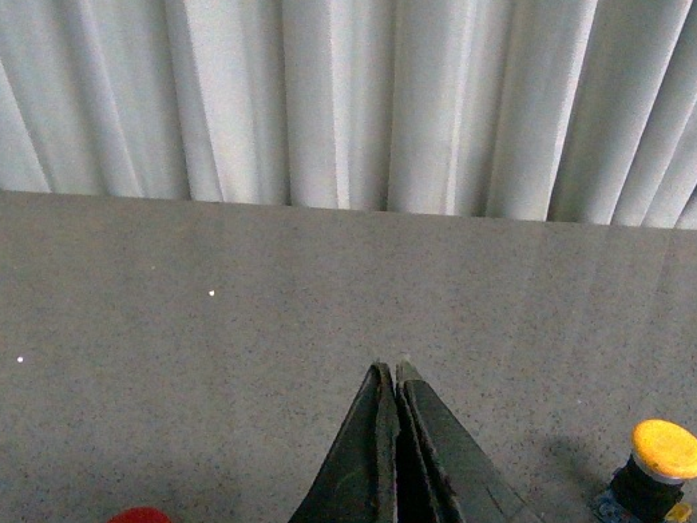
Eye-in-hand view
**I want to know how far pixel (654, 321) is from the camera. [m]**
0.520 m

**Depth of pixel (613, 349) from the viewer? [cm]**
48.1 cm

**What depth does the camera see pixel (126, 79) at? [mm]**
642 mm

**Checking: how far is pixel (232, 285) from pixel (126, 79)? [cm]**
29.8 cm

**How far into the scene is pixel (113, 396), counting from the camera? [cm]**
41.6 cm

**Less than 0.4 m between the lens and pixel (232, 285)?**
No

